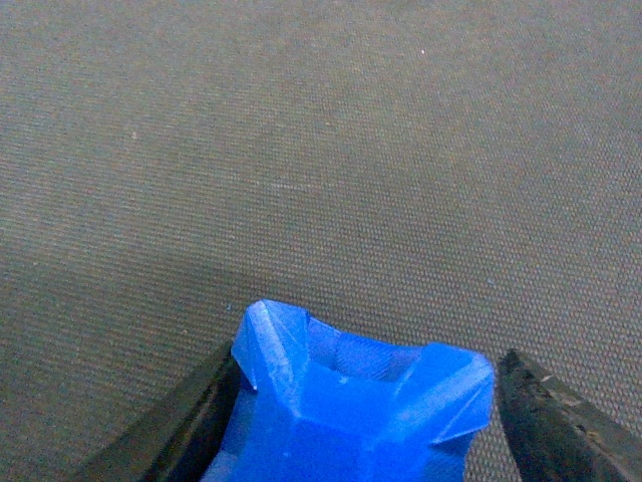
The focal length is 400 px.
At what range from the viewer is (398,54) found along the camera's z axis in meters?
0.23

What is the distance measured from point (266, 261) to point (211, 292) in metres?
0.03

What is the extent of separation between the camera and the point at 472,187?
0.18m

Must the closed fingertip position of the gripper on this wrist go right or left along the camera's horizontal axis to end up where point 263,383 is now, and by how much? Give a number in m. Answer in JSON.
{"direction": "left", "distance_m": 0.021}

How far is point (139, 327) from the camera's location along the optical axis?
145 millimetres

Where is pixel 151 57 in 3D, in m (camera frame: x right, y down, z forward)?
(-0.103, -0.112, 0.233)

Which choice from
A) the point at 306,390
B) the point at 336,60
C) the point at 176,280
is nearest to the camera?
the point at 306,390

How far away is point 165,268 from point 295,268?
51 mm

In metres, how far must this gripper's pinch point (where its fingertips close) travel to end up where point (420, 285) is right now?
0.06

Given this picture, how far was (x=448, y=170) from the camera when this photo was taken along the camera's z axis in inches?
7.16

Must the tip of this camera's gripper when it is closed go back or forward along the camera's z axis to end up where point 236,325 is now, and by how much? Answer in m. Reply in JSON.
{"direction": "forward", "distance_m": 0.058}

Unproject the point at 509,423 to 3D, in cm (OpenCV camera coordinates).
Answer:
(4.1, 4.0, 9.1)

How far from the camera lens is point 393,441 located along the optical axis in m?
0.07

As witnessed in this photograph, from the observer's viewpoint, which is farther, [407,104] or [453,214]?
[407,104]

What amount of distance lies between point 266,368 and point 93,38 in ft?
0.89

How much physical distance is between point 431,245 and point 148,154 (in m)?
0.14

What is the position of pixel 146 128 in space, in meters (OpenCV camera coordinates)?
(-0.091, -0.061, 0.201)

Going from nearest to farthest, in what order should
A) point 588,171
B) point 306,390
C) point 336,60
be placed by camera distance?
point 306,390 < point 588,171 < point 336,60

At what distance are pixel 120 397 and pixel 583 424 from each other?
0.14m

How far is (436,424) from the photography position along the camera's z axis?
7.0cm

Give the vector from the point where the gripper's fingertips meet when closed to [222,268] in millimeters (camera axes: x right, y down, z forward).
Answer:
(-51, -15, 57)

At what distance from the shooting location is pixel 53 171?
201 millimetres

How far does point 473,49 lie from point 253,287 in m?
0.18

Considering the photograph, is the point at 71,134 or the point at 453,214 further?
the point at 71,134

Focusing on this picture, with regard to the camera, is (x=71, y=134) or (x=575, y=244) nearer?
(x=575, y=244)

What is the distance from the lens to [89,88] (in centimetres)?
22.3

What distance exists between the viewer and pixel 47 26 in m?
0.26
